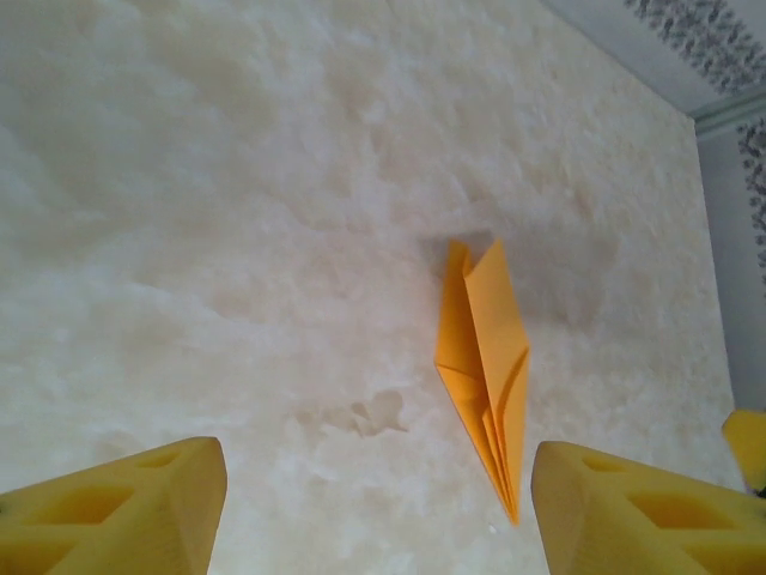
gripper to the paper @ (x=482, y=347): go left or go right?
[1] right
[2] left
[1]
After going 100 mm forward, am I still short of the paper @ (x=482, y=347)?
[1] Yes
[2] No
[1]
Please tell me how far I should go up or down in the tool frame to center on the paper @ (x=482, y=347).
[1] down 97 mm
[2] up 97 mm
[1]
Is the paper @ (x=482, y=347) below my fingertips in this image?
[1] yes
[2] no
[2]
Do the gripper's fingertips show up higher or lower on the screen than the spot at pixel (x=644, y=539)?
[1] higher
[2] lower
[1]
